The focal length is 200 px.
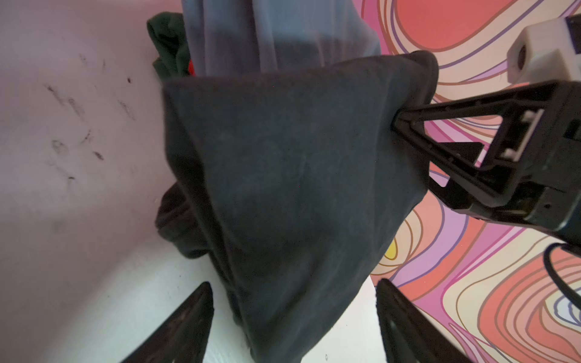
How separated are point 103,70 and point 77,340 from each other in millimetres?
135

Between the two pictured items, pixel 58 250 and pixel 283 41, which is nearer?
pixel 58 250

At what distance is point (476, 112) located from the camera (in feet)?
0.456

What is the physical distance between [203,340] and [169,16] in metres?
0.175

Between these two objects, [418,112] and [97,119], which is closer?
[97,119]

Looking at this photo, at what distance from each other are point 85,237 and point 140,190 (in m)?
0.033

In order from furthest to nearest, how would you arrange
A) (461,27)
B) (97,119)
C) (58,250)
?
1. (461,27)
2. (97,119)
3. (58,250)

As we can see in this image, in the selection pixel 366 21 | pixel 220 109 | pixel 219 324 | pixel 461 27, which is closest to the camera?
pixel 220 109

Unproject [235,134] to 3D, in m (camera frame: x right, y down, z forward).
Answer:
(-0.019, -0.014, 0.069)

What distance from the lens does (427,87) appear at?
0.183m

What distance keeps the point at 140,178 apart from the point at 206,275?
0.074 m

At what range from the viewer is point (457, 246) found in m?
0.385

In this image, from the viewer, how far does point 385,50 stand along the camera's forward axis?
1.121 feet

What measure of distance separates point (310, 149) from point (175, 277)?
0.114 m

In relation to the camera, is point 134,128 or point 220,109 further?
point 134,128

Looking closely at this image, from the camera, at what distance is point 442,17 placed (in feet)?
0.974

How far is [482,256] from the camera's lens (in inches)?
14.61

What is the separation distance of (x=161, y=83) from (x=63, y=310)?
13.7 cm

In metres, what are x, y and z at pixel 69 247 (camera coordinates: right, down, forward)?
(-0.104, 0.030, 0.095)

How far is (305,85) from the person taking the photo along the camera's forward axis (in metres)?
0.088

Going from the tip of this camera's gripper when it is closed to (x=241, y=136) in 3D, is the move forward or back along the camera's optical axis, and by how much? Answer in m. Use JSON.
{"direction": "back", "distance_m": 0.024}

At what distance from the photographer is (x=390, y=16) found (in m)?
0.325

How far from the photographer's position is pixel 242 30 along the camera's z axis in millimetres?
114

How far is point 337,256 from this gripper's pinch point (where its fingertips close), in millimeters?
38

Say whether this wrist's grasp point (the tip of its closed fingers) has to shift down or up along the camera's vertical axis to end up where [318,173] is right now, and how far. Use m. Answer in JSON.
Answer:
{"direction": "up", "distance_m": 0.053}

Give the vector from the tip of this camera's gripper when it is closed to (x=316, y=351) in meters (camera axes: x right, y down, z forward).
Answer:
(0.028, 0.125, 0.127)

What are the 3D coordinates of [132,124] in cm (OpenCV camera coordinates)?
(-10.2, -3.2, 13.0)
